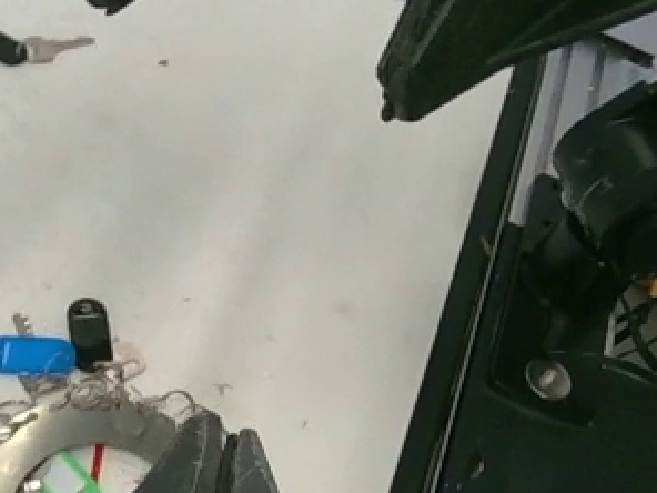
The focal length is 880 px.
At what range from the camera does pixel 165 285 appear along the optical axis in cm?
51.4

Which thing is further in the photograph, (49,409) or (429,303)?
(429,303)

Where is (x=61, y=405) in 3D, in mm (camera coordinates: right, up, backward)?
(-140, -83, -441)

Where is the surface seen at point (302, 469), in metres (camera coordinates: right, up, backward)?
(-0.014, -0.121, -0.466)

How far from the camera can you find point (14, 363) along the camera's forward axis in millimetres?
445

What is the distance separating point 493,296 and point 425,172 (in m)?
0.110

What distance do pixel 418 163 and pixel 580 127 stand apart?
0.152m

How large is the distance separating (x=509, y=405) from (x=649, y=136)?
17.1 cm

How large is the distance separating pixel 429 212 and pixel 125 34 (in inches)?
9.95

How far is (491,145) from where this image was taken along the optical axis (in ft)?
2.240

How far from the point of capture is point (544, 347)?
557 mm

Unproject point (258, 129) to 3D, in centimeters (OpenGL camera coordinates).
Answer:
(-5.0, 8.0, -61.8)

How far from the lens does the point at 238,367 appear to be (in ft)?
1.618

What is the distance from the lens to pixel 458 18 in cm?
17.0

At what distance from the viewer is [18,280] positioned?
0.486 m

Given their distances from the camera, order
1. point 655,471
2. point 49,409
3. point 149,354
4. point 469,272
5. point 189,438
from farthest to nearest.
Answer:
point 469,272 → point 655,471 → point 149,354 → point 49,409 → point 189,438

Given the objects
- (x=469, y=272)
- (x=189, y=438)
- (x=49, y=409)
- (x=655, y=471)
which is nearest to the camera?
(x=189, y=438)

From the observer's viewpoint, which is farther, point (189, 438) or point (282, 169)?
point (282, 169)

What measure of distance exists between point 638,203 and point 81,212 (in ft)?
1.042

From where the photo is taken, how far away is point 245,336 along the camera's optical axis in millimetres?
507

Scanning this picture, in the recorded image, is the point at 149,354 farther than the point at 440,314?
No

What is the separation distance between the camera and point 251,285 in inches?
20.97

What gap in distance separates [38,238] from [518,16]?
38.8 cm
